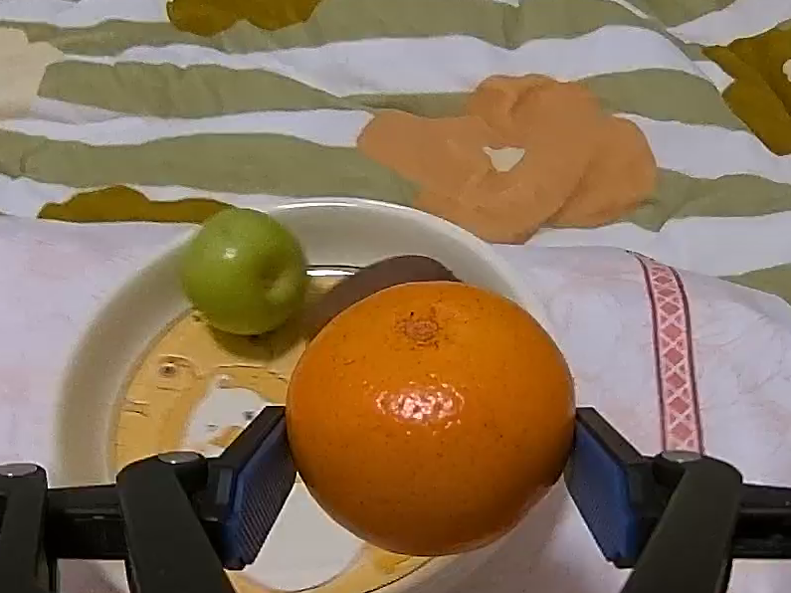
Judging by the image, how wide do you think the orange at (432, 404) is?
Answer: 5.0 cm
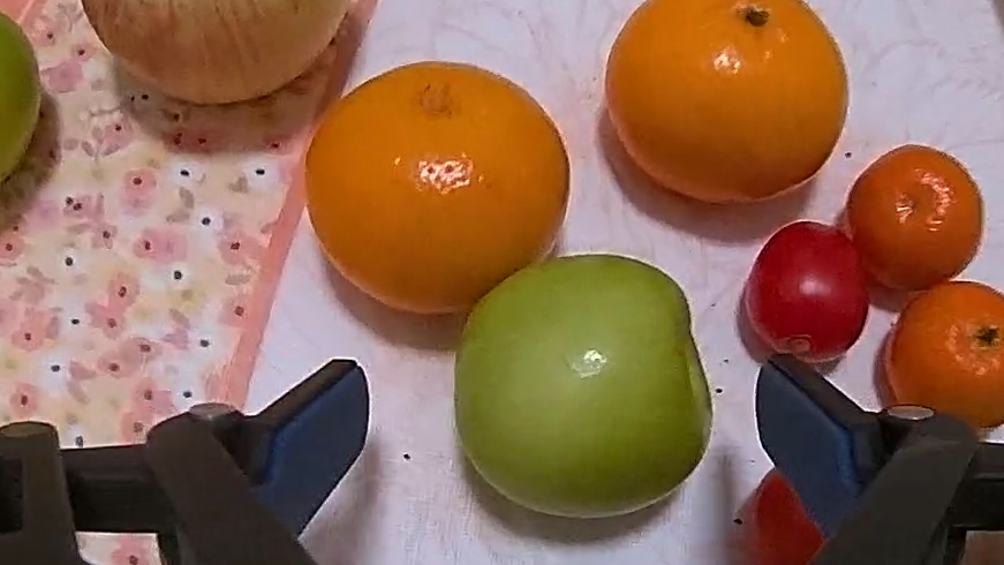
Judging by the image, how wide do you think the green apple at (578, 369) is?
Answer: 4.8 cm
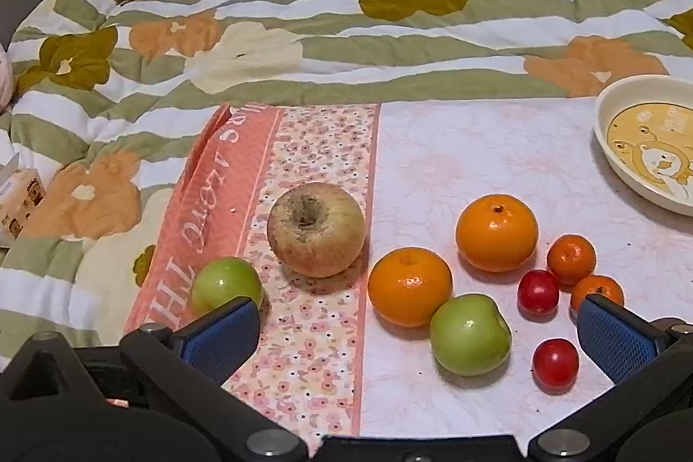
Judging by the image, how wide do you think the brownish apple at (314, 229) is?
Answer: 7.1 cm
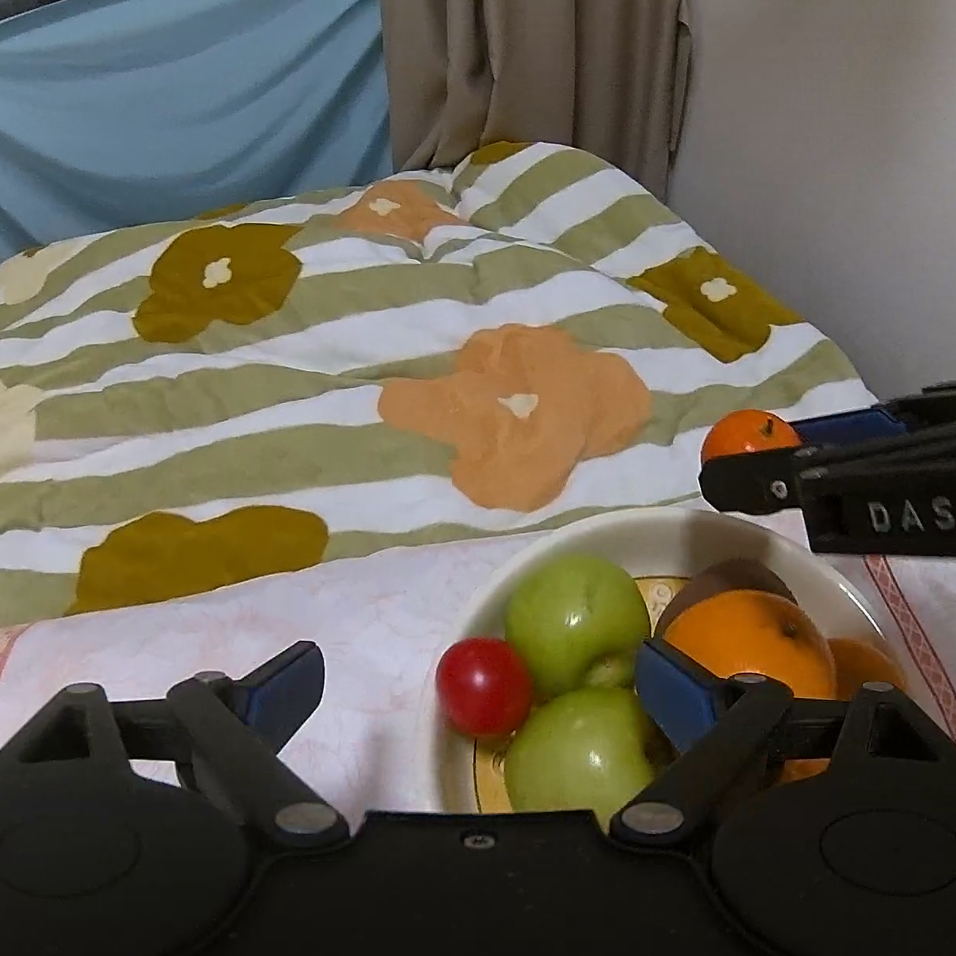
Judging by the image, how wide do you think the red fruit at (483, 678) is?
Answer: 3.0 cm
